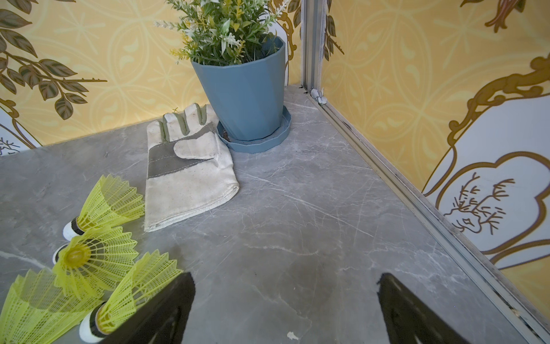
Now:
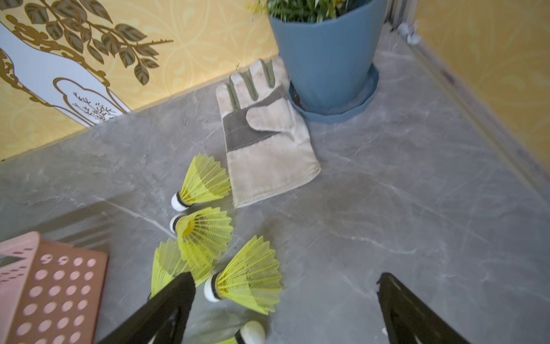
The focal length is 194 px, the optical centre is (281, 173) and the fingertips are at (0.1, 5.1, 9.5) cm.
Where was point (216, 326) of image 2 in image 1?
out of view
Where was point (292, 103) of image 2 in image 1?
[218, 136]
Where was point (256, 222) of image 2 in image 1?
[168, 245]
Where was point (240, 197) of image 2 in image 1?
[152, 219]
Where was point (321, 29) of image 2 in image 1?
[231, 71]
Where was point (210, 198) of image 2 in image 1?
[113, 221]
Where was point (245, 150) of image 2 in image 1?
[168, 176]
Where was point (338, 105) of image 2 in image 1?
[259, 138]
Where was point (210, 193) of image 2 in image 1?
[114, 213]
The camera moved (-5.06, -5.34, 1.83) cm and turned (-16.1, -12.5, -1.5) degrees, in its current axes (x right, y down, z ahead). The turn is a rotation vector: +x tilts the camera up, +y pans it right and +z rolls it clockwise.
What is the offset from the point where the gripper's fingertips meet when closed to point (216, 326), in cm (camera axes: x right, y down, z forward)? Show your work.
Same point in image 1: out of view, so can't triangulate
Depth by eye ~ 21.2 cm
Right of the camera ~ -7.1 cm
Down from the camera ~ 15.6 cm
From the fingertips = (right, down, depth) - fingertips = (-7.1, 15.6, 21.2) - (0.1, 5.1, 9.5) = (-7.2, 10.5, 11.7) cm
Between the fingers? no
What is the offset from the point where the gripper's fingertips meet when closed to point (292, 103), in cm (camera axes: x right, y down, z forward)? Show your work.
Same point in image 1: (218, 136)
Lens distortion: small
With the camera's turn undone = (218, 136) rotated by (16.1, 12.5, 1.5) degrees = (260, 77)
Shift in x = 260 - 292 = -32 px
Pixels from centre = 260 - 281 = -21 px
Depth = (focal length * move right - pixels from centre * move ahead) / shift = (194 * (-5.06) - (-21) * 1.83) / (-32) = (-981.64 - (-38.43)) / (-32) = -943.21 / (-32) = 29.5 cm
Right of the camera ~ 1.7 cm
Down from the camera ~ -9.9 cm
From the fingertips = (right, down, depth) - fingertips = (1.7, -9.9, 29.5) - (0.1, 5.1, 9.5) = (1.6, -15.0, 20.0) cm
Between the fingers? no
